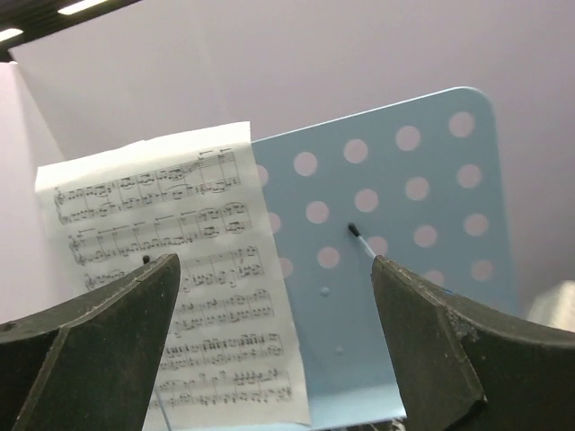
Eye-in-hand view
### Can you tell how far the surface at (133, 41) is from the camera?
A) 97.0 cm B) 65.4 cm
B)

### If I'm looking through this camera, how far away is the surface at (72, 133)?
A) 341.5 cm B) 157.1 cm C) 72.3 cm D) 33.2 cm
C)

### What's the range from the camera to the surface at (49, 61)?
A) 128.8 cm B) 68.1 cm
B)

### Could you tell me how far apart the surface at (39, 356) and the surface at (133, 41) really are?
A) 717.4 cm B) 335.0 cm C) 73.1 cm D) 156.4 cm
C)

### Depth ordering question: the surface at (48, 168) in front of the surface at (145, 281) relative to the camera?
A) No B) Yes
A)

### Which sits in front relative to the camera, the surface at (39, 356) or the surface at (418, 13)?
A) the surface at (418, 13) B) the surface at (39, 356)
B)

